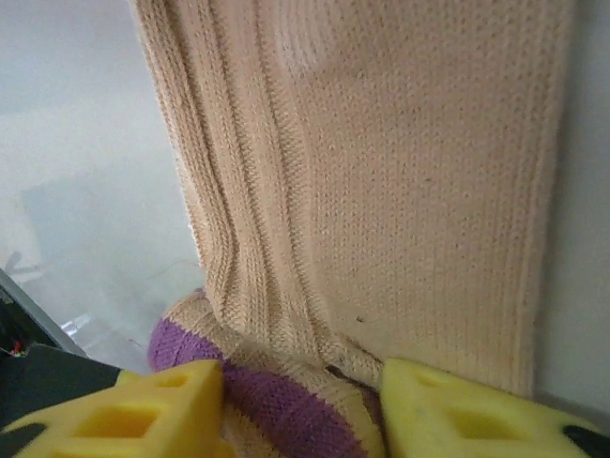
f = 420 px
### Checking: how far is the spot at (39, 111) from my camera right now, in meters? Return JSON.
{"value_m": 0.178}

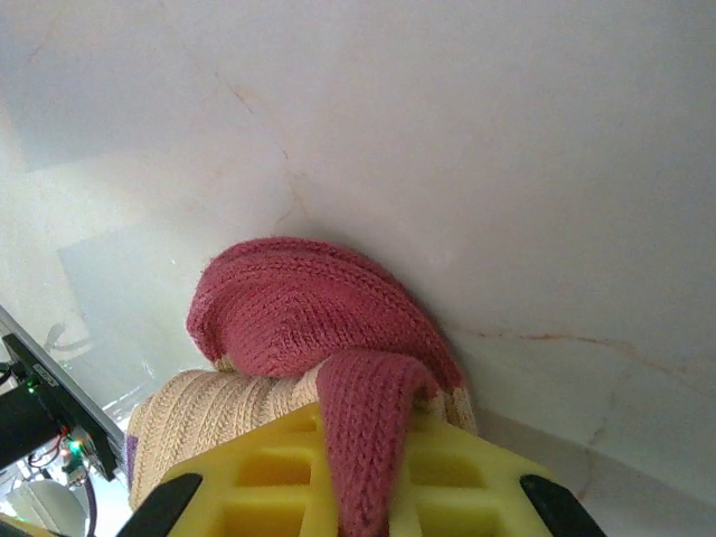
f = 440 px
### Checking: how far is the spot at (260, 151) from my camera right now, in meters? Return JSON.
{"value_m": 0.098}

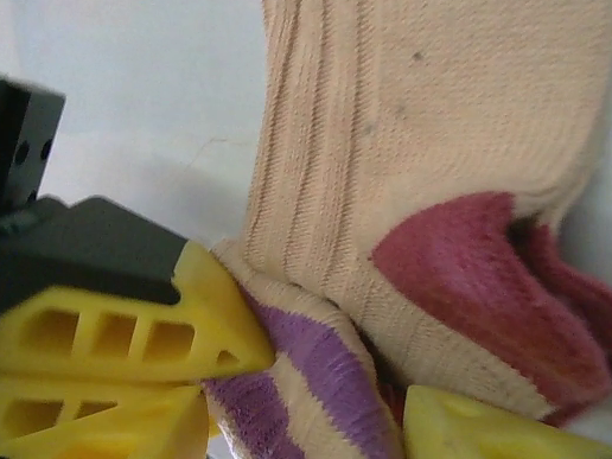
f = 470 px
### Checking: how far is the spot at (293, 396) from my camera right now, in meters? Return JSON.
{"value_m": 0.102}

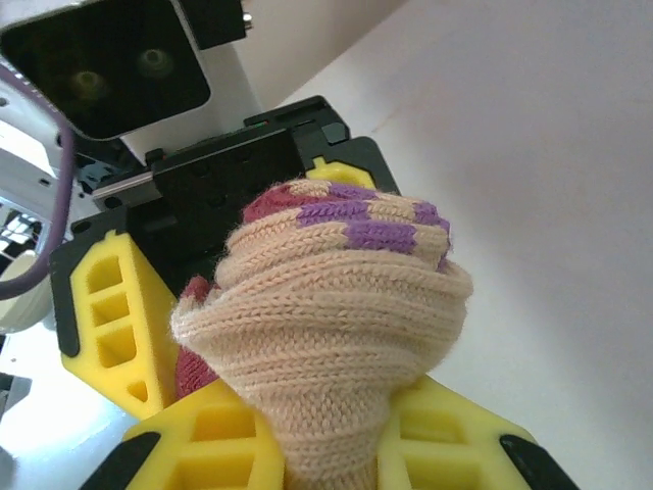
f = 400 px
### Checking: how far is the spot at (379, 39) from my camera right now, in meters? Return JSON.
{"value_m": 0.566}

